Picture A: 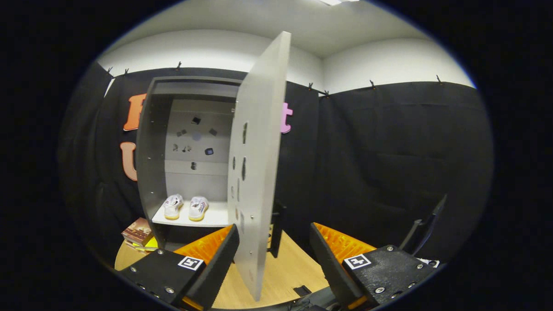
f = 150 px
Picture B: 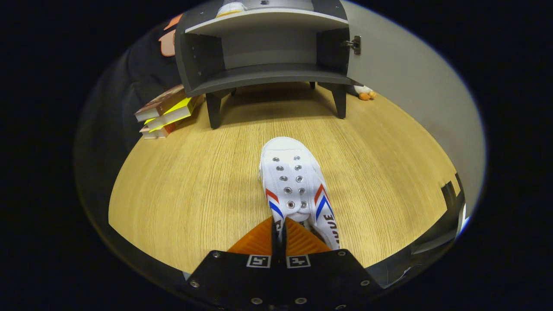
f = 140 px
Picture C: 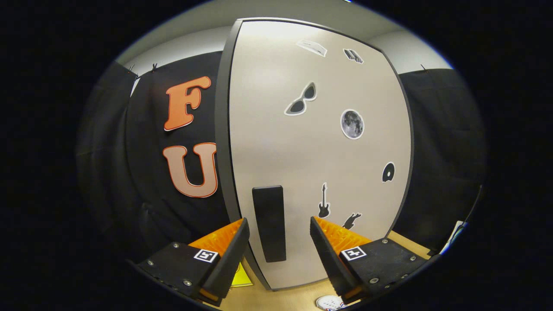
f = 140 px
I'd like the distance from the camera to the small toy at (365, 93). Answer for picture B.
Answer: 378 millimeters
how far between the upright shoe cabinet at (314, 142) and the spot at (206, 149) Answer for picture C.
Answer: 568 millimeters
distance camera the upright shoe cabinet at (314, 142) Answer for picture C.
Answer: 158 millimeters
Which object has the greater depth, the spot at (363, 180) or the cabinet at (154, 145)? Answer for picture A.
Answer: the spot at (363, 180)
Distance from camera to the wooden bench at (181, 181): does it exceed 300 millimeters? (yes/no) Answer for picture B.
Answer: no
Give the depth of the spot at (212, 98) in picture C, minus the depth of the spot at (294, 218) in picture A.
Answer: -517 millimeters
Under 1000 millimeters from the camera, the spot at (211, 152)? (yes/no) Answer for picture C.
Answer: yes
